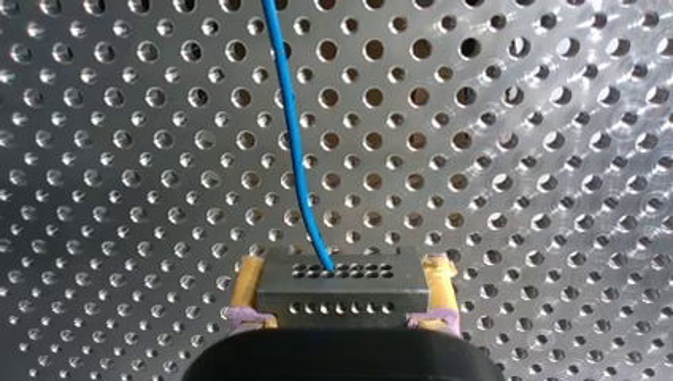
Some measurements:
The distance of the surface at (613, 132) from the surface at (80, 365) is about 32 cm.
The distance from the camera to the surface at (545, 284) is 24 cm.
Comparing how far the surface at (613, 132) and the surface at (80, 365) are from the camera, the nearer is the surface at (613, 132).
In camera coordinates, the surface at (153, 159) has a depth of 24 cm.
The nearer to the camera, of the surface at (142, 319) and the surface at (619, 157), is the surface at (619, 157).
